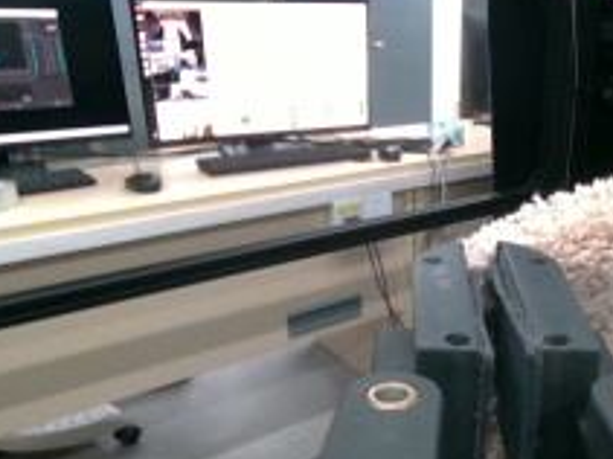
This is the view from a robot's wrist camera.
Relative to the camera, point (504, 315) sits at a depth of 8.6 cm.
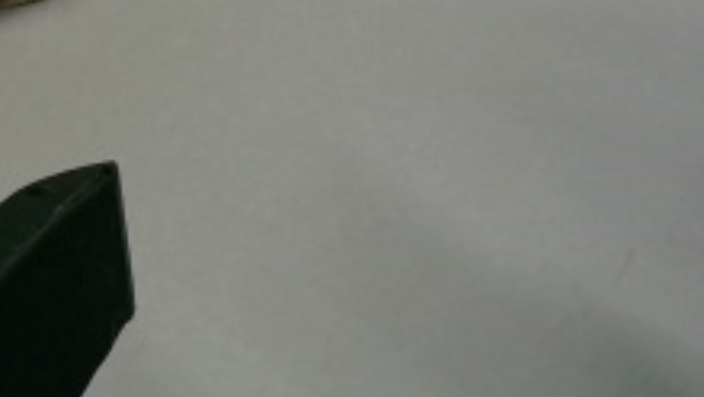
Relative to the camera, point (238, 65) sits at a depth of 19.4 cm.
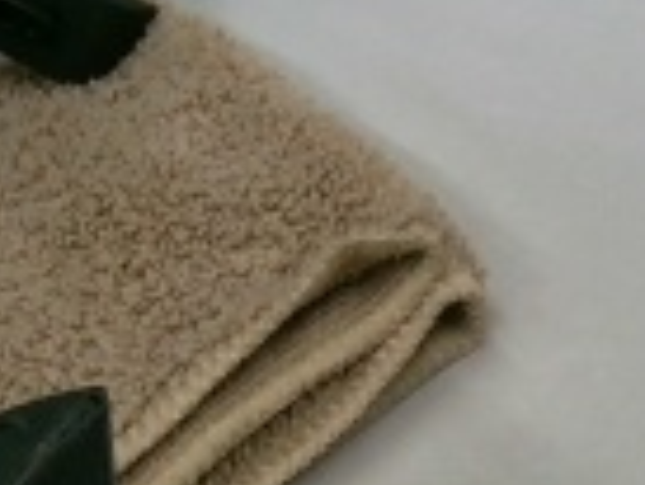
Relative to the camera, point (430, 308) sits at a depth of 16.7 cm.
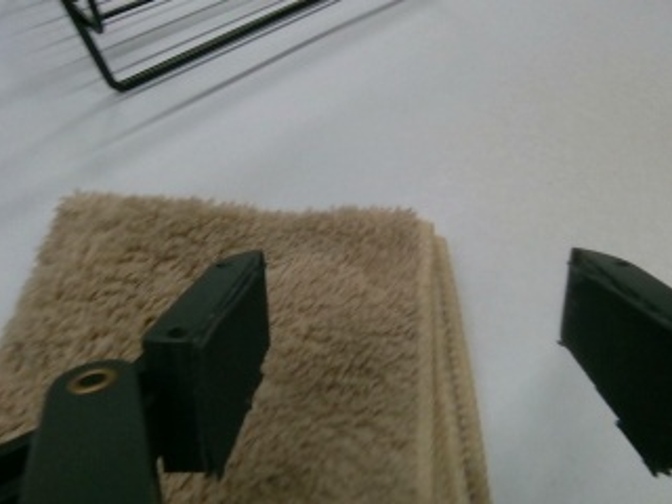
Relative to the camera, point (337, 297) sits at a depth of 14.0 cm.
